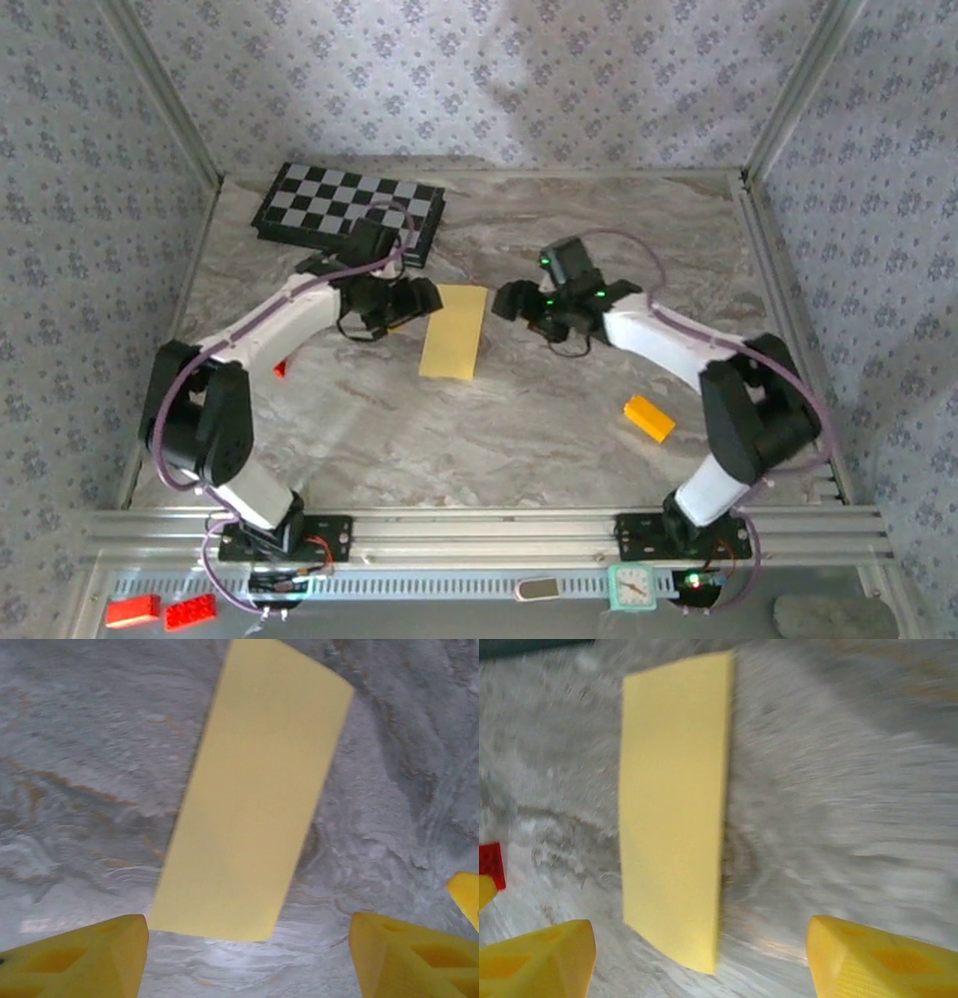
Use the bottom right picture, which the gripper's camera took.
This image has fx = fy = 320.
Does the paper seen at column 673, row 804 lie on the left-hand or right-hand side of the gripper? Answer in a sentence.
To grasp the paper seen at column 673, row 804, the jaws have to slide left.

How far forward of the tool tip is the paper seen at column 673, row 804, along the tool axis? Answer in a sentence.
The axial distance from the jaws to the paper seen at column 673, row 804 is 5.2 in.

